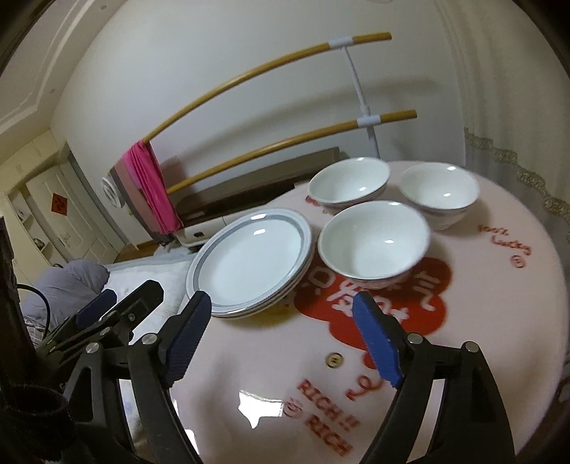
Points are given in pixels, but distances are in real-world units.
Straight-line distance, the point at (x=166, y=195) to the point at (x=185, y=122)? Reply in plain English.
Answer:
That's roughly 0.6 m.
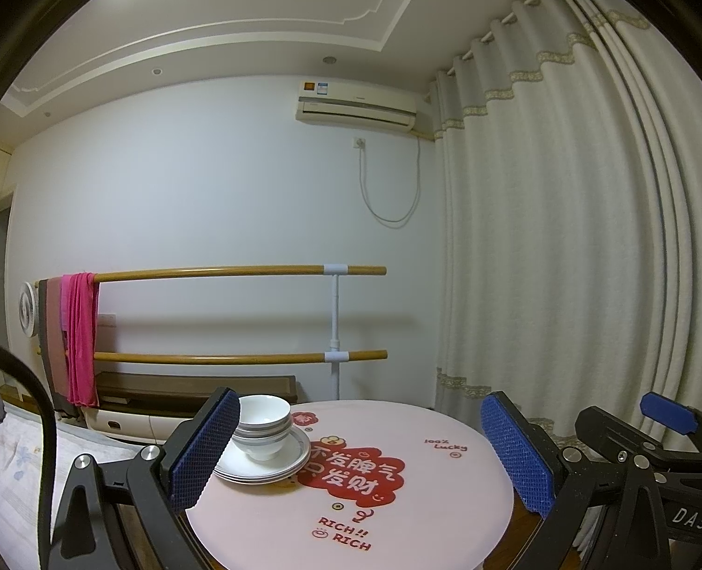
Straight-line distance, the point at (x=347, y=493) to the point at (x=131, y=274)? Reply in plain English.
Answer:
That's roughly 1.5 m.
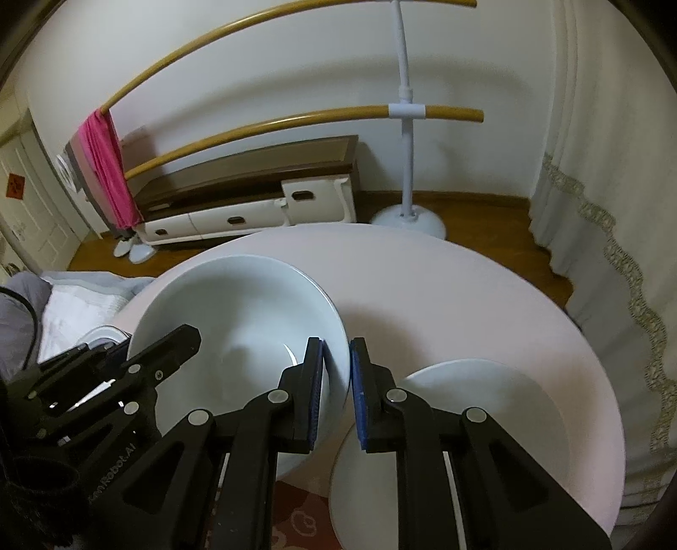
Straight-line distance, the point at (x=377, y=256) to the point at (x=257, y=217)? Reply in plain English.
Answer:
That's roughly 1.1 m.
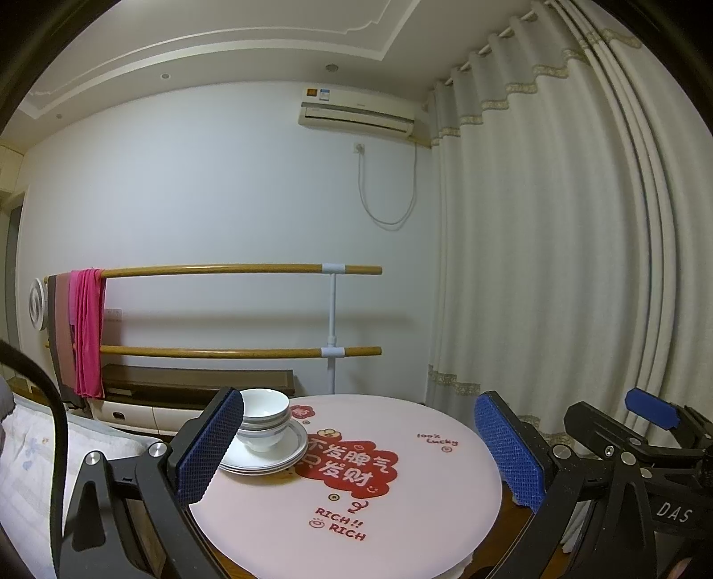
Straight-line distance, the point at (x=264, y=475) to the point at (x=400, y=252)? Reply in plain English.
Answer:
That's roughly 1.7 m.
